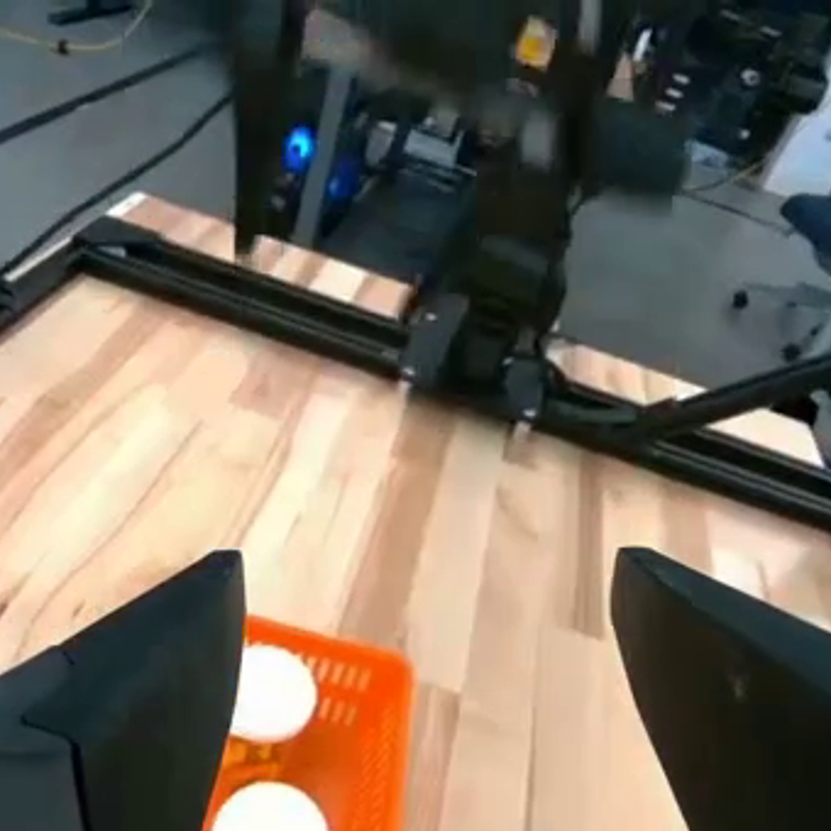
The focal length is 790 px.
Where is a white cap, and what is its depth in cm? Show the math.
Position in the image: (274, 697)
Edge pixels: (269, 741), (283, 650)
Apparent size = sqrt((283 - 269)**2 + (741 - 650)**2) = 92 px
Actual size ~ 4.3 cm
Depth = focal length * actual size / apparent size = 790 * 4.3 / 92 = 36.9 cm
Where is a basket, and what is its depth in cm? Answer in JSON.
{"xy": [345, 756], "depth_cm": 40.7}
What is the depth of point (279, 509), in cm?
53.9
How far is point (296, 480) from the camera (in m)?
0.567
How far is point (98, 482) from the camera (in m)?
0.516
